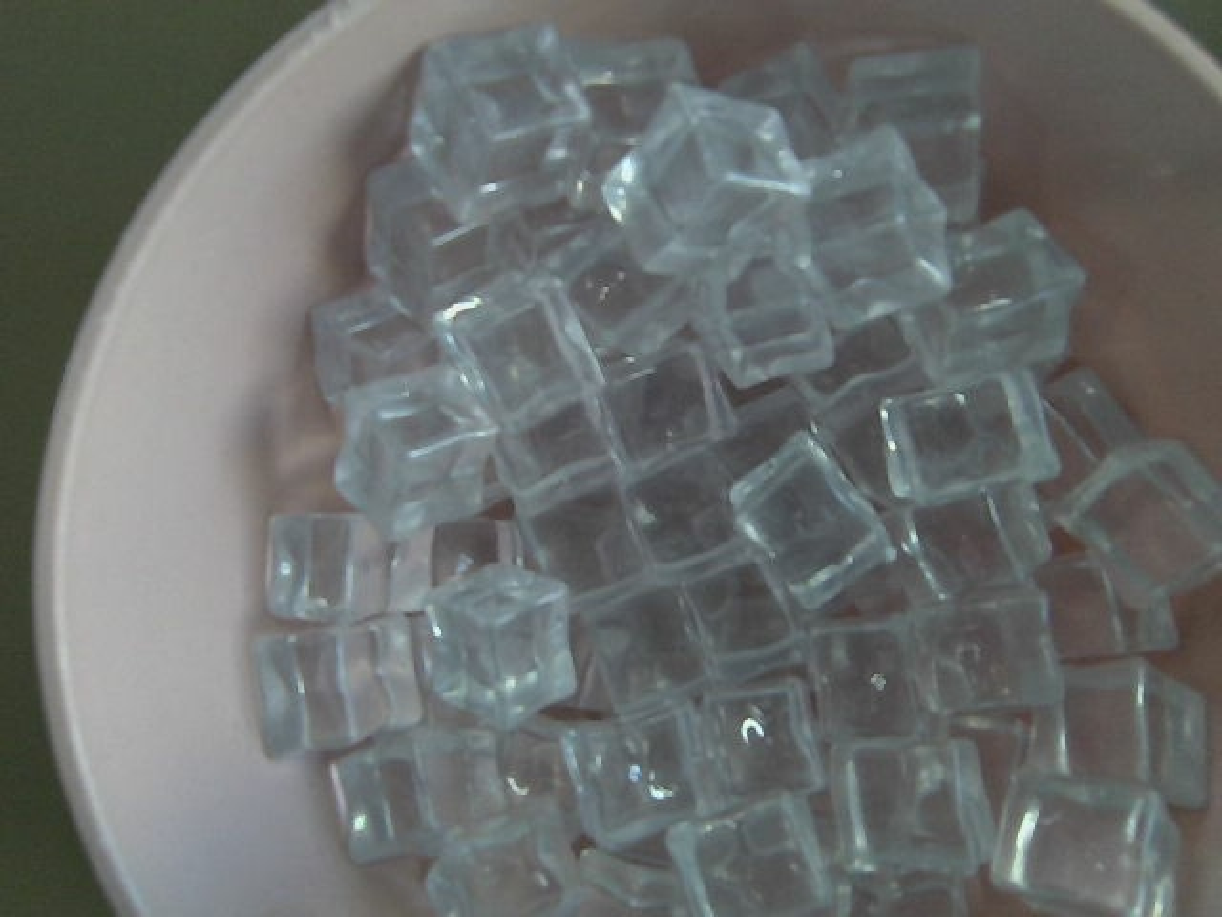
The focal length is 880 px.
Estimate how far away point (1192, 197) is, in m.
0.140
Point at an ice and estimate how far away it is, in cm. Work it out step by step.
Position in the image: (701, 191)
Edge pixels: (646, 269), (763, 106)
Span in the image = √((763 − 646)² + (269 − 106)²) = 201 px
Physical span ≈ 3.3 cm
Depth = focal length × physical span ÷ span in the image = 880 × 3.3 ÷ 201 = 14.4 cm
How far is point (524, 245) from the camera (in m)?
0.161
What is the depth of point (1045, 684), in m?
0.165
